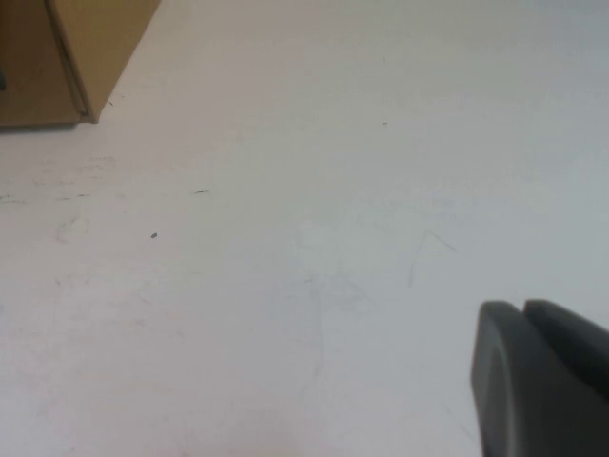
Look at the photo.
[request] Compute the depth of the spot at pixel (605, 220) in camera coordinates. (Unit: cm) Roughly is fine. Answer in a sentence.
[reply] It's roughly 33 cm from the lens.
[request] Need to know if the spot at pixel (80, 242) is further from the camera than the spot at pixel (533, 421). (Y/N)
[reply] Y
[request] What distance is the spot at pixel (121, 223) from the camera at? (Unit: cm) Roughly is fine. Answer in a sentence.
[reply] I'd say 35 cm.
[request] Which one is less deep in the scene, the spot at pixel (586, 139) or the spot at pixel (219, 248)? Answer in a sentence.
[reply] The spot at pixel (219, 248) is nearer the lens.
